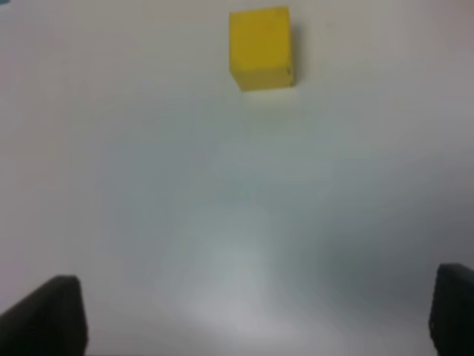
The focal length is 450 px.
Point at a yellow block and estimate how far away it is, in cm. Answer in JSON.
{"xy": [261, 48], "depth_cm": 28.2}
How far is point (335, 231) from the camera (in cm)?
29.8
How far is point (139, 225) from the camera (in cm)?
32.2
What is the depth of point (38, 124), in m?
0.35
